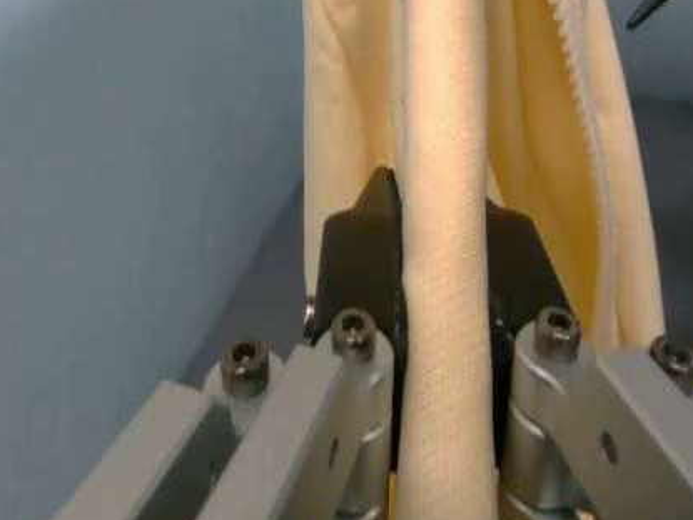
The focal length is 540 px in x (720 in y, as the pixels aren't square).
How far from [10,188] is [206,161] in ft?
0.772

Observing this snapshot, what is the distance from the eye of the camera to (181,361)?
2.259 feet

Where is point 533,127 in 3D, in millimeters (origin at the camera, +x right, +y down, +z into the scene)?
(57, -30, 162)

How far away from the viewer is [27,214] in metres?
0.512

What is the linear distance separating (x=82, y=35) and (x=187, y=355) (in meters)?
0.308

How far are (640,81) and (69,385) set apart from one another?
0.682m

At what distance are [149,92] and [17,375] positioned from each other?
25.3 centimetres

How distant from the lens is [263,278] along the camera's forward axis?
751mm

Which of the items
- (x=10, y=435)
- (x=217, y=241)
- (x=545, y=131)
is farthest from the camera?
(x=217, y=241)

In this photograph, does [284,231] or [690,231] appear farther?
[284,231]

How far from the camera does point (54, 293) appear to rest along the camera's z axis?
0.542m

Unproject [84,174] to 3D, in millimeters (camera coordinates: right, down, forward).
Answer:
(-266, -65, 554)

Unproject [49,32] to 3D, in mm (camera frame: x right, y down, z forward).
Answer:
(-283, -163, 514)

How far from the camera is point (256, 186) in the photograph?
0.775m

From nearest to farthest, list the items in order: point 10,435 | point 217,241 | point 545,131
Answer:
point 545,131 < point 10,435 < point 217,241

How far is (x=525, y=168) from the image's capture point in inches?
6.52

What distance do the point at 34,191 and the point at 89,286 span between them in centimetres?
9.4

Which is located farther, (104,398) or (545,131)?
(104,398)

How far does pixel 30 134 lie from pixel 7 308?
121 mm

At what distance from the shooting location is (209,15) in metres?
0.666

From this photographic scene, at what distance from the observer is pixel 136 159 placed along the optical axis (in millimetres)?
603

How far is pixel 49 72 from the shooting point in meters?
0.515

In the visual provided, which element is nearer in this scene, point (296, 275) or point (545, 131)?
point (545, 131)
